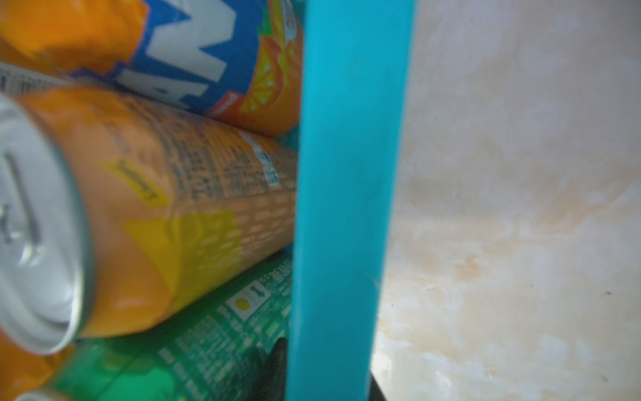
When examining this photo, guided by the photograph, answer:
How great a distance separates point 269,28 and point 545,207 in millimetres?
144

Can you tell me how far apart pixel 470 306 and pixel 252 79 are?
0.153 meters

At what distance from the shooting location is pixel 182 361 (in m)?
0.073

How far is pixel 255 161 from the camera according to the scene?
8.4 centimetres

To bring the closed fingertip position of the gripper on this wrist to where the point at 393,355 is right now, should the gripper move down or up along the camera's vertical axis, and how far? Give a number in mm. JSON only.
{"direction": "down", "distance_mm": 37}

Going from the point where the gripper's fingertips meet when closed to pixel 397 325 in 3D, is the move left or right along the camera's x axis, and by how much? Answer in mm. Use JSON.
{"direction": "right", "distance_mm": 51}

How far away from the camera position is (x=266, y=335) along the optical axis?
0.323 feet

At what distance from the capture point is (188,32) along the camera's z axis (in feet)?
0.200

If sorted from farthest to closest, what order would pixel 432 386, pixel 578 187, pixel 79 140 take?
pixel 432 386 → pixel 578 187 → pixel 79 140

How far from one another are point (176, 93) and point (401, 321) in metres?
0.157

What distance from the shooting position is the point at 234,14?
0.067 metres

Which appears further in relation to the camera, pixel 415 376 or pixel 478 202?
pixel 415 376

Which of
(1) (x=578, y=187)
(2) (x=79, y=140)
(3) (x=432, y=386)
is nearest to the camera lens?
(2) (x=79, y=140)

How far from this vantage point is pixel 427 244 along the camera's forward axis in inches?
5.12

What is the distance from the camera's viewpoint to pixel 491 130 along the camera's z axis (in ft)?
0.367

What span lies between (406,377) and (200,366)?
132 mm

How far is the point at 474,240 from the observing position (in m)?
0.122

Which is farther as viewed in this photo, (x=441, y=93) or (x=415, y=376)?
(x=415, y=376)

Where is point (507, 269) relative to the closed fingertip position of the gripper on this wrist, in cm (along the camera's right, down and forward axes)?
(10.1, -2.3, 2.3)

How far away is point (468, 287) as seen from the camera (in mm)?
126

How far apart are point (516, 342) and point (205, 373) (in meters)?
0.155

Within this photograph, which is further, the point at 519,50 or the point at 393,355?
the point at 393,355

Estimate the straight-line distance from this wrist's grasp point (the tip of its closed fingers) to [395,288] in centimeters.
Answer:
6.7

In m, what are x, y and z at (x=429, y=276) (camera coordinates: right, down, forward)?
(0.067, 0.036, 0.133)

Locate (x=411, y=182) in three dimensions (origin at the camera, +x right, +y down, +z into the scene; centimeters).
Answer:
(5.5, -1.6, 12.8)

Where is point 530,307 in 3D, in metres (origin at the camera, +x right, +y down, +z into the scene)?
(0.113, 0.047, 0.117)

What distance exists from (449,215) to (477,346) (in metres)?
0.073
